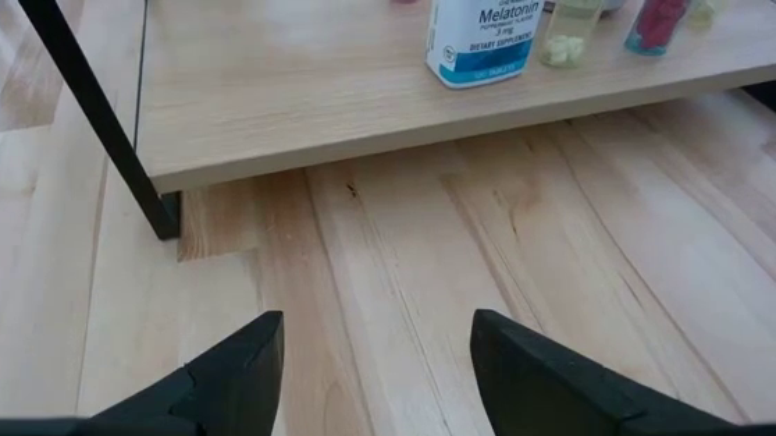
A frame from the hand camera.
Where is the white bottle at (481, 29) vertically relative to where my hand is pointing, in the wrist camera image? [cm] Answer: 7.9 centimetres up
how far left-right is the white bottle at (481, 29) relative to the hand
[cm] Answer: 5.5 centimetres right
how far ahead along the gripper direction is the white bottle at (481, 29)
[cm] Answer: 14.5 centimetres
